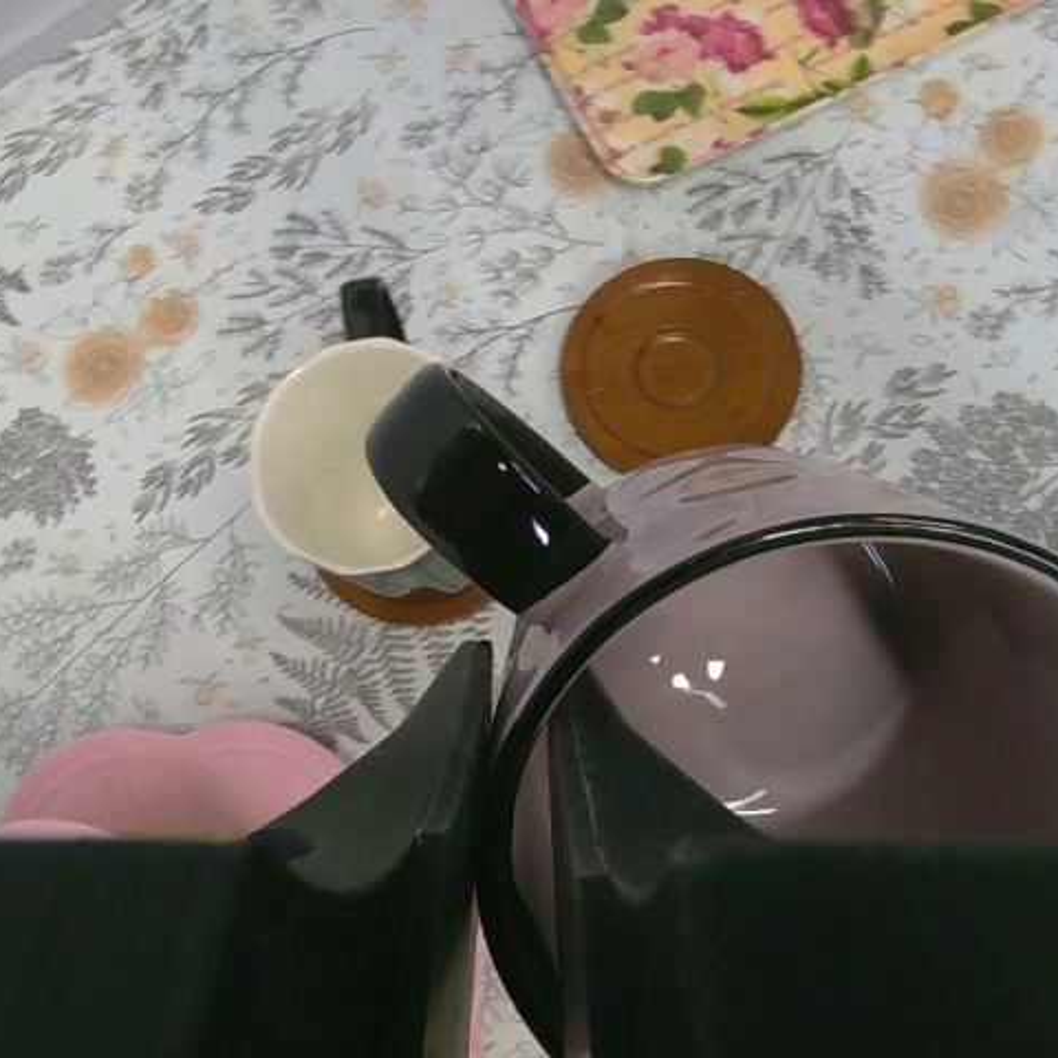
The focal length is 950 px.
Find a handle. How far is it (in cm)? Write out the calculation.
Position in the image: (477, 483)
Edge pixels: (385, 406), (578, 571)
Size in pixels = sqrt((578 - 385)**2 + (571 - 406)**2) = 254 px
Actual size ~ 3.1 cm
Distance from the camera = focal length * actual size / size in pixels = 950 * 3.1 / 254 = 11.6 cm
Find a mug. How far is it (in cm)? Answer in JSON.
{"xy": [336, 523], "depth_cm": 32.6}
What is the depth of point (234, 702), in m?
0.432
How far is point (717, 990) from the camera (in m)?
0.031
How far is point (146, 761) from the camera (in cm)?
41.4
